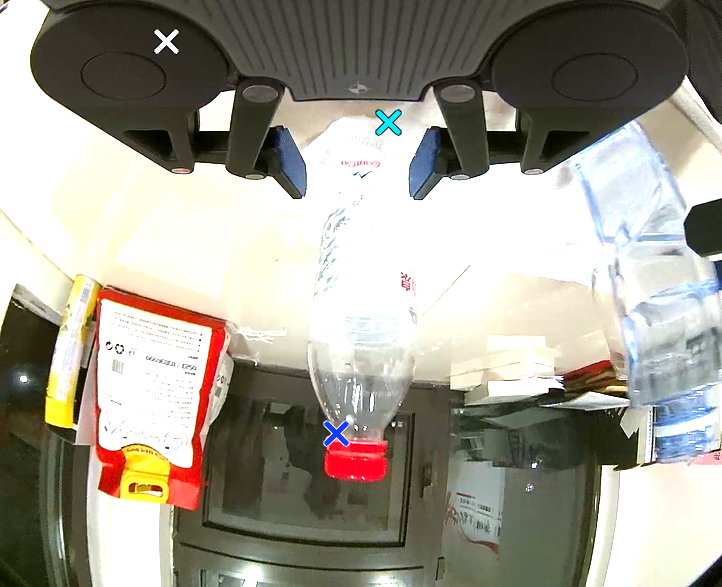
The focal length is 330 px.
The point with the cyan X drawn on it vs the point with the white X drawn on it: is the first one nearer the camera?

No.

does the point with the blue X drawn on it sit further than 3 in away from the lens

Yes.

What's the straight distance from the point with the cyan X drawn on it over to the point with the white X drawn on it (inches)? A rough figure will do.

6 in.

